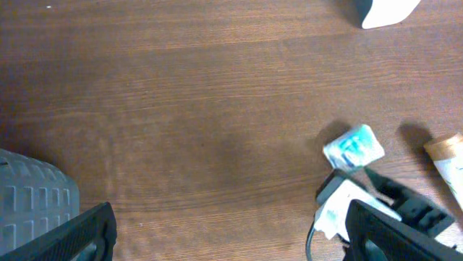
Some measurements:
measured fingertip distance to the packet at pixel <353, 147> (mm)	308
